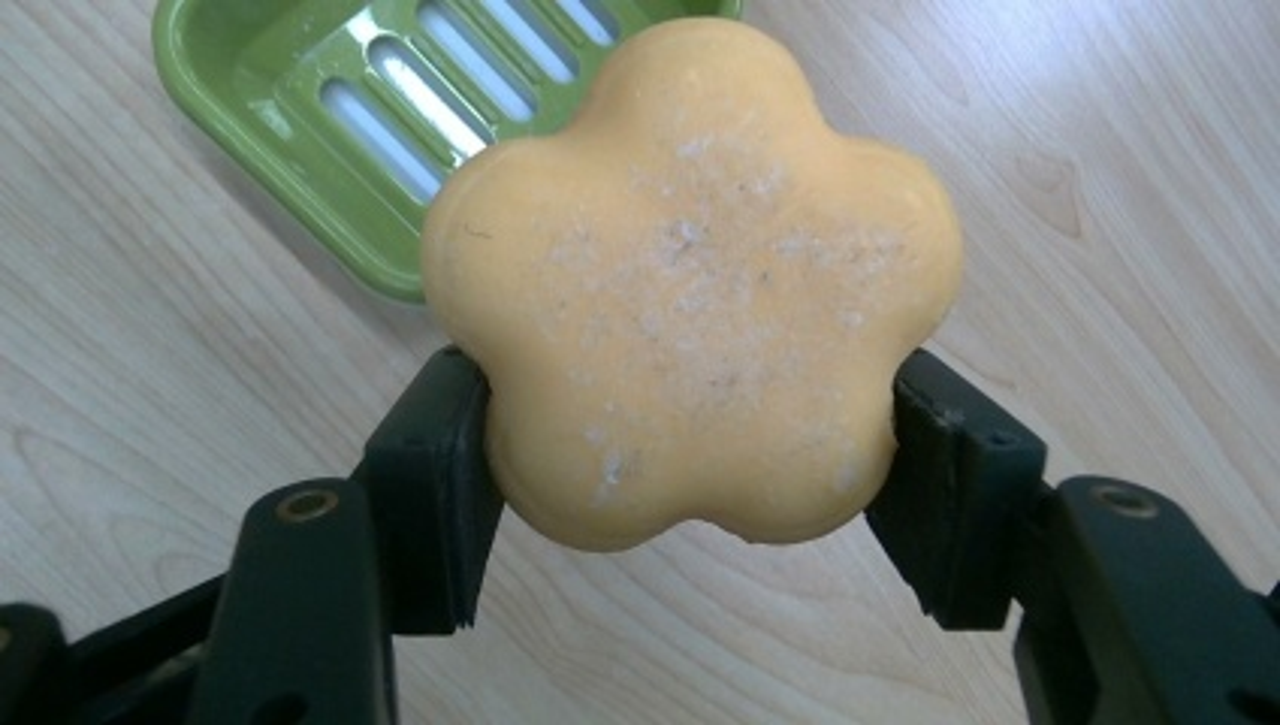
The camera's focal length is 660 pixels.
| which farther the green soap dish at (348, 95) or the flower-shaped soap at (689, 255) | The green soap dish |
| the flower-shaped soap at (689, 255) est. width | 5.9 centimetres |
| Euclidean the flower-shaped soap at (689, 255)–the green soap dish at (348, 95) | 14.0 centimetres |
